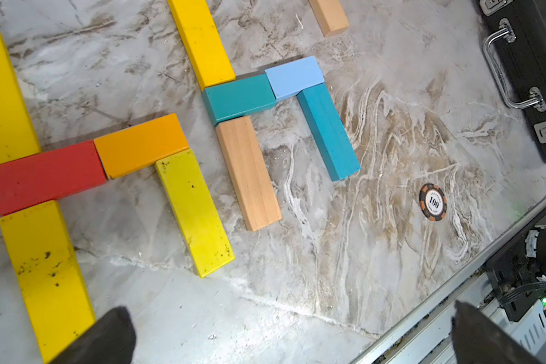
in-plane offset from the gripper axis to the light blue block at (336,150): 45 millimetres right; 64 millimetres down.
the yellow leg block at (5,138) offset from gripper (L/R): 185 millimetres left.
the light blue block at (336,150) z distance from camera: 316 millimetres.
